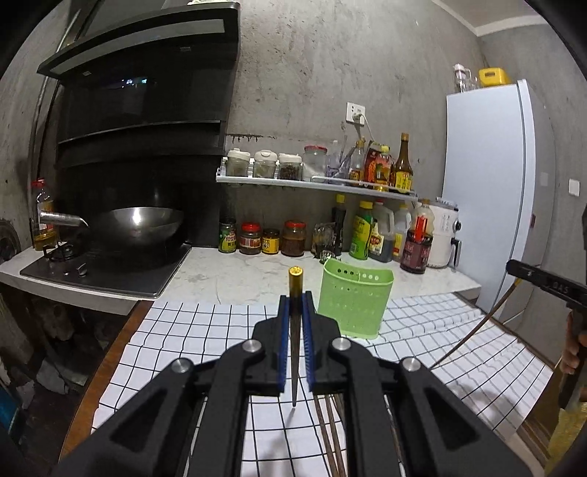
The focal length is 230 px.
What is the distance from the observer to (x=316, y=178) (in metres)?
0.77

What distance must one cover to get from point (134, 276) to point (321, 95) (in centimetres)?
94.6

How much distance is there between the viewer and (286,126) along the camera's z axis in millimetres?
795

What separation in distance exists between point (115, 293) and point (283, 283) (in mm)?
484

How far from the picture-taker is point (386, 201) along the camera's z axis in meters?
0.92

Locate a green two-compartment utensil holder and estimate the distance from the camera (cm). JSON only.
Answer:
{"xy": [354, 299], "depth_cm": 41.3}

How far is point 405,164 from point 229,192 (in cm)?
72.6

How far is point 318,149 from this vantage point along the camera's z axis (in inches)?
29.65

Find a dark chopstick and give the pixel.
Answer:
(294, 290)

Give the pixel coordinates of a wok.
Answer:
(141, 224)

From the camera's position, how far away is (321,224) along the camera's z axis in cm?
89.0

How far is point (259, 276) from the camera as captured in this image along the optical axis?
677 mm

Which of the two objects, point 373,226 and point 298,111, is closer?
point 298,111

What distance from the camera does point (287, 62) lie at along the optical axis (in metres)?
0.70

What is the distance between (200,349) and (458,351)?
1.734ft

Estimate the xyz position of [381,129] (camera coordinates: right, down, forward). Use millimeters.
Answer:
(396, -525, 857)

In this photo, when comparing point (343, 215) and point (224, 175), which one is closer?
point (224, 175)

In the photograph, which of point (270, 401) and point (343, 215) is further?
point (343, 215)

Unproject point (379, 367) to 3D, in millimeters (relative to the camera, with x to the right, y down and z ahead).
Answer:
(26, 37, 58)

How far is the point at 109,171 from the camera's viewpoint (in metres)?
0.67

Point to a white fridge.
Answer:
(492, 190)
